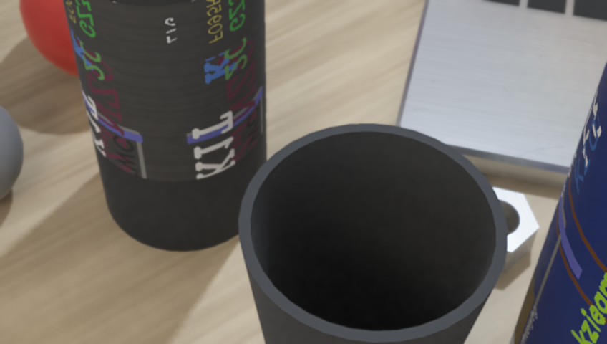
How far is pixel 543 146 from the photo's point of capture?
15.04 inches

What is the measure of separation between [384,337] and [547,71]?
0.200 m

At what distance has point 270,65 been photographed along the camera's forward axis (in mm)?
423

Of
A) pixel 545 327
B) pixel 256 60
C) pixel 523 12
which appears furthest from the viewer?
pixel 523 12

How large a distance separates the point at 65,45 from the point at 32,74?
4.2 centimetres

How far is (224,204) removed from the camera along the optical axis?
350 millimetres

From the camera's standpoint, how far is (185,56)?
29.1 centimetres

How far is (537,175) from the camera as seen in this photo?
0.381 metres

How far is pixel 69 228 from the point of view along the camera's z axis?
0.369 metres

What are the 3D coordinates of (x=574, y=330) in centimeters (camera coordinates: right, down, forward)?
(6.5, 3.8, 24.8)

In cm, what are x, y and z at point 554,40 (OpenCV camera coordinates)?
(10.2, -5.3, 41.8)

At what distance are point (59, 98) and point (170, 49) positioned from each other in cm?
13.6

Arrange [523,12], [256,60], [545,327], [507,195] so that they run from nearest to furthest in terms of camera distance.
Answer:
[545,327], [256,60], [507,195], [523,12]

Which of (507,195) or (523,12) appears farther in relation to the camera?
(523,12)

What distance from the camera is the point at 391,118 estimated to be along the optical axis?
1.330 ft

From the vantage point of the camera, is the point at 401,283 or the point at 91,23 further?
the point at 401,283

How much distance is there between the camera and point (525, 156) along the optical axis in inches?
14.91

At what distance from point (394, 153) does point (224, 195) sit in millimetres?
82

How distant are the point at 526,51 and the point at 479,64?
0.070 ft

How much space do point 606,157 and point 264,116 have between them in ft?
0.502

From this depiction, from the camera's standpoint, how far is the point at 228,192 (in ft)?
1.138

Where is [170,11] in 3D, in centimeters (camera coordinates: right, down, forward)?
(-3.6, -4.3, 27.6)
